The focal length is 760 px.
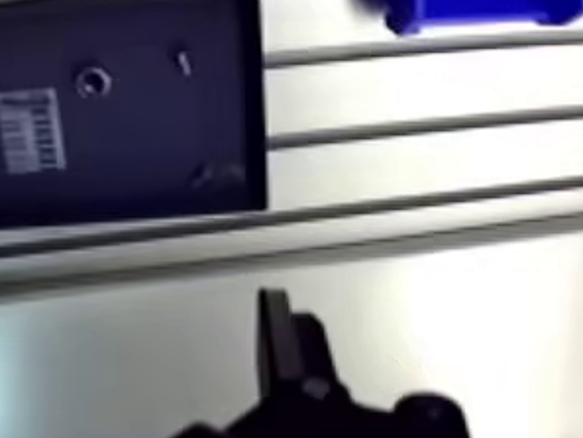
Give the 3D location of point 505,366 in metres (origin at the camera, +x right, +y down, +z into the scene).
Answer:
(0.158, 0.107, 0.531)

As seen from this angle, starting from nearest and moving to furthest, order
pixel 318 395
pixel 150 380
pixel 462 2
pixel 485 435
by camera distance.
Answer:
1. pixel 318 395
2. pixel 462 2
3. pixel 150 380
4. pixel 485 435

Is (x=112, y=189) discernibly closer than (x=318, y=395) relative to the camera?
No

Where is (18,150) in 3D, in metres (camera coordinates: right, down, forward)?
(-0.159, -0.041, 0.419)

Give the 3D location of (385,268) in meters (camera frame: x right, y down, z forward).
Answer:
(0.061, 0.031, 0.481)

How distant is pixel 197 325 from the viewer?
48.4 cm

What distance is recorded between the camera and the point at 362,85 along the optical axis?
0.44 m

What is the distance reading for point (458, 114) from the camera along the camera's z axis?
0.46 m

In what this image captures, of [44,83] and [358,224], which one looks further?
[358,224]

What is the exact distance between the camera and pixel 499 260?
0.49 meters

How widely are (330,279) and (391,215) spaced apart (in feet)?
0.19

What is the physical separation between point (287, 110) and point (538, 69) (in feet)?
0.53

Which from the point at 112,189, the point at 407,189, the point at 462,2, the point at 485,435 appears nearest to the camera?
the point at 462,2

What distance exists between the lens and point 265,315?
0.16 meters

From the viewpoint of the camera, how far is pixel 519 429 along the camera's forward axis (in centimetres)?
56.2

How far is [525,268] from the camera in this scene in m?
0.50

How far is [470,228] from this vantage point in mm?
490

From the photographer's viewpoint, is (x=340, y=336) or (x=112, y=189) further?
(x=340, y=336)

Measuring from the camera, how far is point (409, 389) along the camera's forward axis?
52.7cm

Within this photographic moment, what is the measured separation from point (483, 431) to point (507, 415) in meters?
0.02

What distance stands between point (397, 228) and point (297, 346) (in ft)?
1.14

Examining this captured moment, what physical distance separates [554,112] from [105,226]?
0.30 m

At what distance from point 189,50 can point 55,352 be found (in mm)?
222
